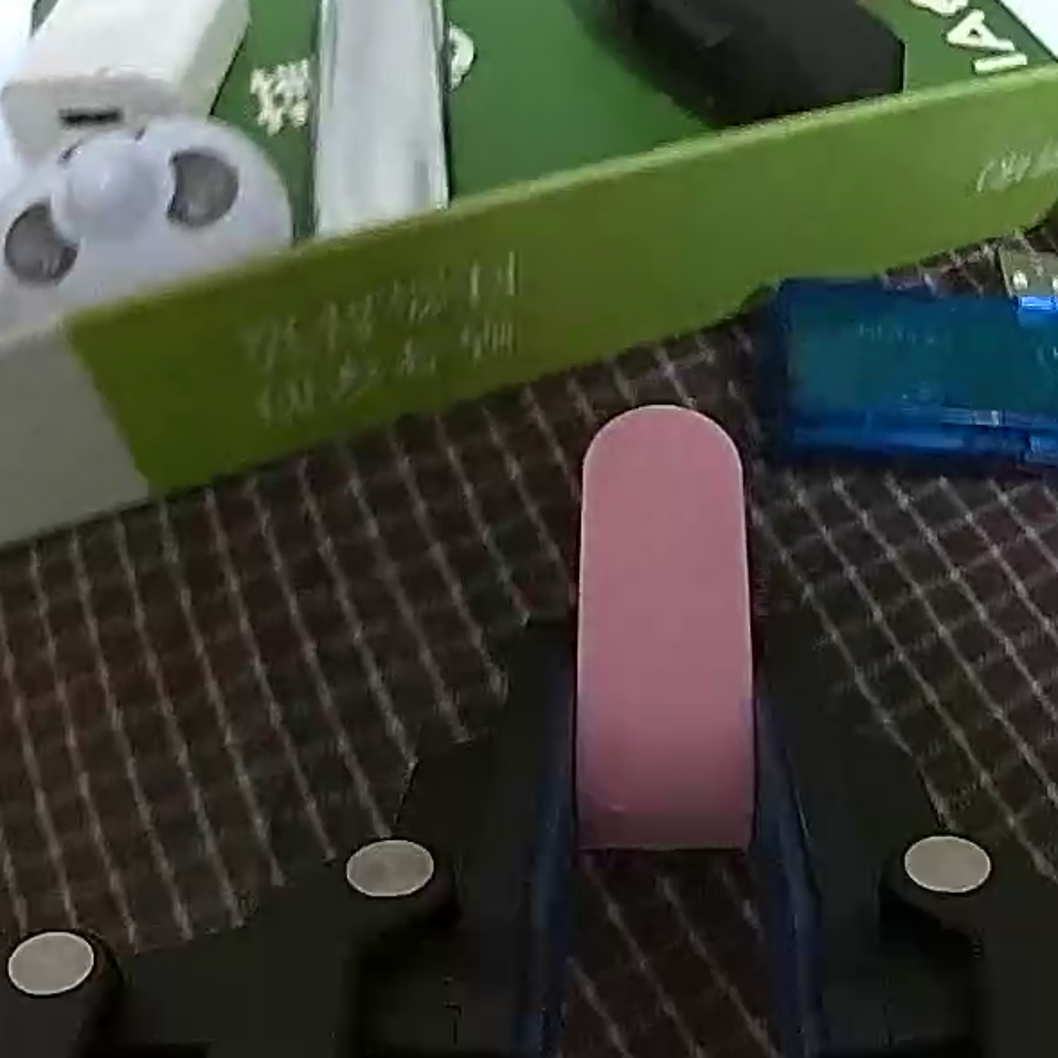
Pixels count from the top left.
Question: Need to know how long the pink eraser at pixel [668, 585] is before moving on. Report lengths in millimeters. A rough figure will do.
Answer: 48 millimeters.

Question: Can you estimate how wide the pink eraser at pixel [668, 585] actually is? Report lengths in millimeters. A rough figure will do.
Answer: 18 millimeters.

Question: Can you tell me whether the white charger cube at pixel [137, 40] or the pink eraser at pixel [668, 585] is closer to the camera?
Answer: The pink eraser.

